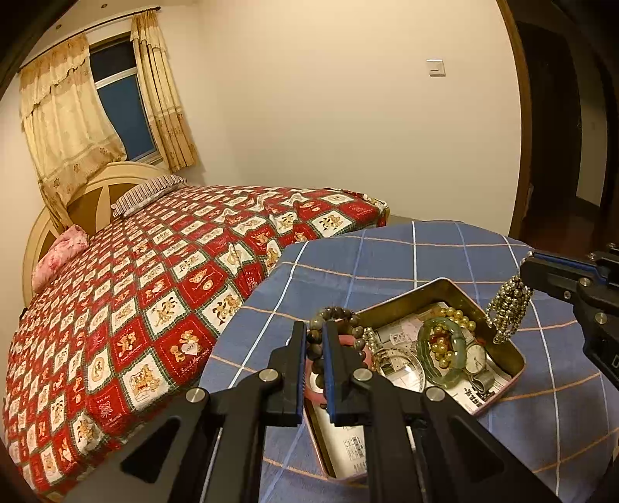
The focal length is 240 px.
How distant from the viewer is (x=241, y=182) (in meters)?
2.417

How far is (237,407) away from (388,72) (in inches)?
58.41

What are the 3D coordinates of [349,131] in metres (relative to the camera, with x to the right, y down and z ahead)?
(0.245, -0.868, 1.341)

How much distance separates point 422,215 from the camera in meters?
1.381

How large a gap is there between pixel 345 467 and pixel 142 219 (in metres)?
1.509

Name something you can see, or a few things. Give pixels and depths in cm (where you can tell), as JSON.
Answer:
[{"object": "brassy bead strand", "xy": [506, 310]}, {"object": "blue checked tablecloth", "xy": [386, 255], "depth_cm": 37.2}, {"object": "dark bead bracelet", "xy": [332, 313]}]

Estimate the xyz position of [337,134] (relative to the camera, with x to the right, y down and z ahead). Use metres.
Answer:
(0.174, -0.882, 1.405)

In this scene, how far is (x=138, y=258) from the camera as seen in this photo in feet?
2.074

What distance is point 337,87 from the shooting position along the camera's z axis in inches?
46.43

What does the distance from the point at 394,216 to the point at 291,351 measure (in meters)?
1.586

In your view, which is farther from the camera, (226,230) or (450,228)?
(226,230)

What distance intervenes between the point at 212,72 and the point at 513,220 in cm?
281.8

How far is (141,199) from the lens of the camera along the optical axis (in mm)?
1394

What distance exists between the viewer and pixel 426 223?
1.398ft

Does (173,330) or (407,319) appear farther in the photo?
(173,330)

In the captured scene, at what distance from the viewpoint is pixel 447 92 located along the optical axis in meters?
0.819

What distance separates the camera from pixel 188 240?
25.07 inches
